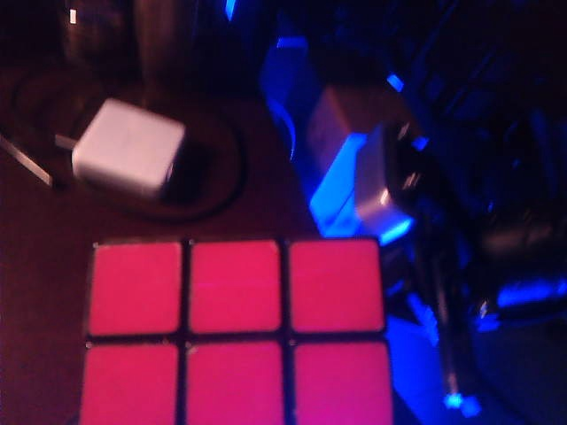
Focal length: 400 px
Input: Less than 500 mm from the camera: is that where the spot at 397,297 is?
Output: yep
Input: Can you tell if the spot at 539,394 is more than 530 mm away from the camera?
Output: yep
Input: Order the spot at 211,129 and the spot at 143,169 by distance to the camera: which is closest?
Output: the spot at 143,169
Input: The spot at 390,228 or the spot at 100,222, farther from camera?
Output: the spot at 100,222
Input: Depth reading at the spot at 146,59? (Unit: millimetres)
Output: 417 mm
